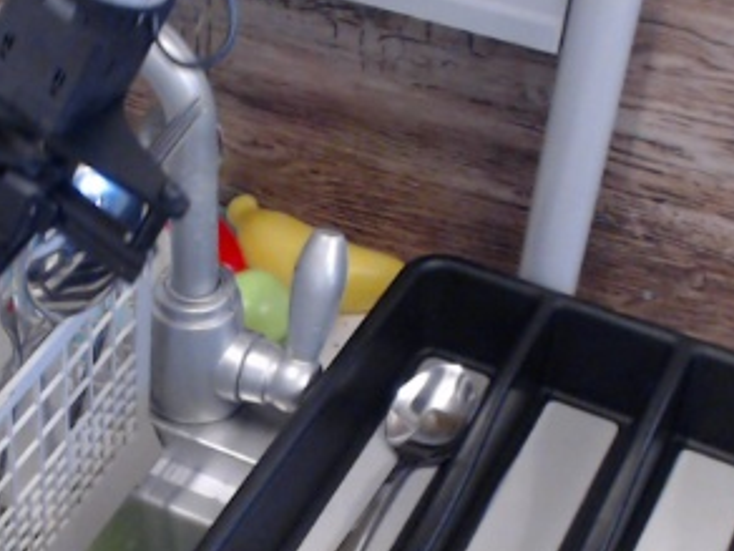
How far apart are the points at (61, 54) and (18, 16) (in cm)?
1.4
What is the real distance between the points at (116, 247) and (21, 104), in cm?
4.6
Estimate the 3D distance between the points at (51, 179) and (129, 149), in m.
0.02
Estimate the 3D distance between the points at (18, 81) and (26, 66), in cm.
0.5
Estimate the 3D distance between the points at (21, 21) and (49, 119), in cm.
2.5
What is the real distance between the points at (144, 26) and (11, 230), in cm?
6.4
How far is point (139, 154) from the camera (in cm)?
41.1
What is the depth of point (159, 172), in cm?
41.0
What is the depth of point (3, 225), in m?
0.41
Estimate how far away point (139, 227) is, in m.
0.41
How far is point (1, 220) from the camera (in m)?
0.41
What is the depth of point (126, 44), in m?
0.40
